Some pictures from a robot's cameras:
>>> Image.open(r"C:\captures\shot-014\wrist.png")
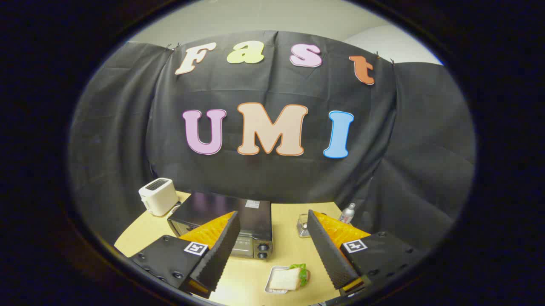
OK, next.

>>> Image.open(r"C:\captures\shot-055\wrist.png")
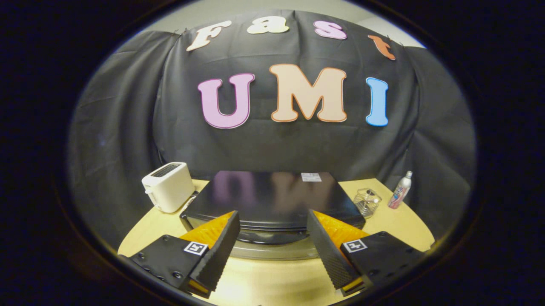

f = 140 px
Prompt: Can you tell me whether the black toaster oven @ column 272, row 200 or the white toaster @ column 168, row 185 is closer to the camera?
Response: black toaster oven

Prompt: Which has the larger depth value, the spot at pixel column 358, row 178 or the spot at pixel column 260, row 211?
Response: spot at pixel column 358, row 178

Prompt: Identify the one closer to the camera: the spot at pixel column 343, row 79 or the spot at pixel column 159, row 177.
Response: spot at pixel column 159, row 177

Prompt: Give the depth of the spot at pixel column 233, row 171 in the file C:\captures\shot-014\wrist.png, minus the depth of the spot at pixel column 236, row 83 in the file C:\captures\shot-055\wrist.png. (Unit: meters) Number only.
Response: 0.243

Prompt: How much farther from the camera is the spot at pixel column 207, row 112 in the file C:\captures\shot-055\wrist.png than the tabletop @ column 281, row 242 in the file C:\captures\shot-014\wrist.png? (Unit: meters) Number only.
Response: 0.100

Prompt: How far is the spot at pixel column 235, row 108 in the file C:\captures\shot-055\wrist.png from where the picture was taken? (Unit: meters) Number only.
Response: 0.581

